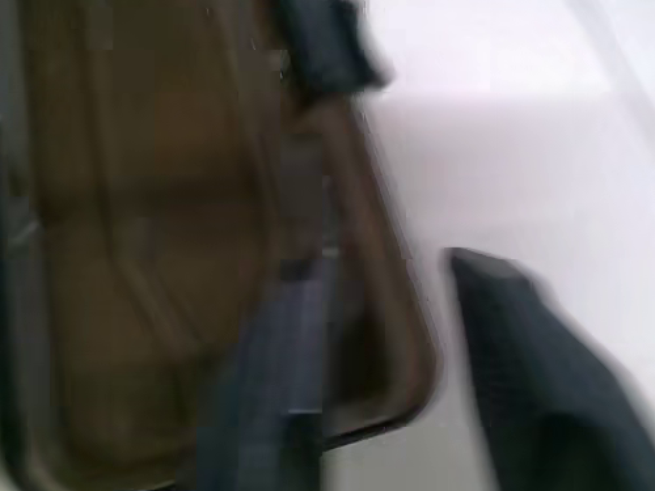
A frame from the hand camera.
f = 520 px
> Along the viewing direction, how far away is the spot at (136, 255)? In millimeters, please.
107 mm
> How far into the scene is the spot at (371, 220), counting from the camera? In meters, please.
0.114 m
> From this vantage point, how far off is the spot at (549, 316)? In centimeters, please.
7.4 cm
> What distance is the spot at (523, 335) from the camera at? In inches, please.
2.8 in
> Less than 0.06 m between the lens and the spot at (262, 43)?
nope
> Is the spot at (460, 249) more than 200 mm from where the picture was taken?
nope
